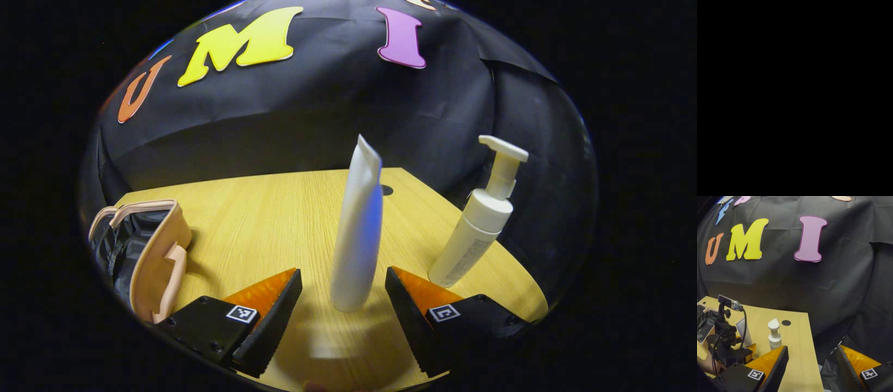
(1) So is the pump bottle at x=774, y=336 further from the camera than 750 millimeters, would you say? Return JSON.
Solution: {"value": false}
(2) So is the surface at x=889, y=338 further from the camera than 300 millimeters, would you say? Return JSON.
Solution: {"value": true}
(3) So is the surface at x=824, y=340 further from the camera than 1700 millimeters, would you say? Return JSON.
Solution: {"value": false}
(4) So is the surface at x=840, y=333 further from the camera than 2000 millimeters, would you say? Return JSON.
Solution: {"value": false}
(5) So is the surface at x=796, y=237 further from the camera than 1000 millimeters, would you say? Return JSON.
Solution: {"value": false}
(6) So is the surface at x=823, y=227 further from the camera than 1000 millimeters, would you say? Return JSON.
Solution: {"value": false}
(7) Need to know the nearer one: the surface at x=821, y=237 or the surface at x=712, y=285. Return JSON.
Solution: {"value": "surface at x=821, y=237"}
